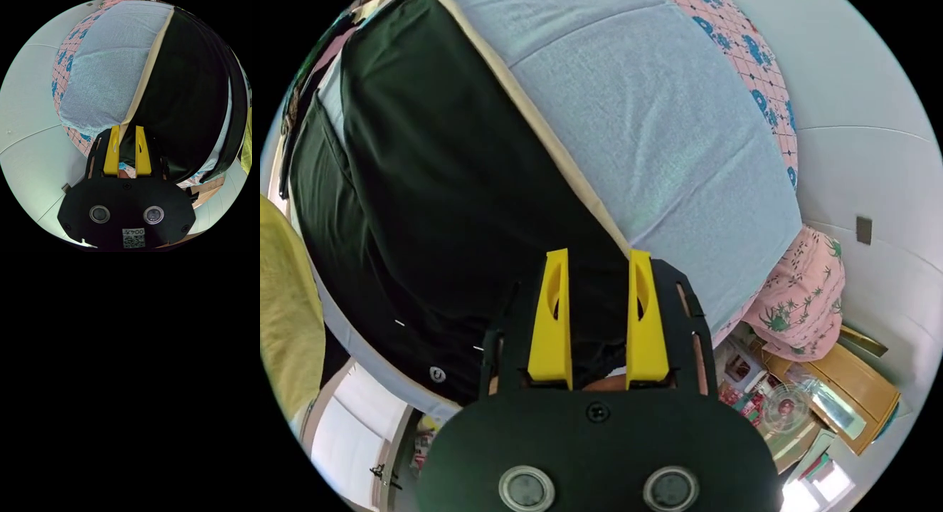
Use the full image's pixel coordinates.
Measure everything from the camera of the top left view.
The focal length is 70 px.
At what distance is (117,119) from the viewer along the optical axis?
16.1 cm

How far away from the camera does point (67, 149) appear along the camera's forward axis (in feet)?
1.982

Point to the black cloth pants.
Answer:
(189, 86)

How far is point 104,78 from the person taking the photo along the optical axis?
14.3 centimetres

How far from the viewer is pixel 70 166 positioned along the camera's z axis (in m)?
0.655

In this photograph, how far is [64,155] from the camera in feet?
1.852

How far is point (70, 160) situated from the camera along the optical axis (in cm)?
65.7

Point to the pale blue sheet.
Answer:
(110, 71)
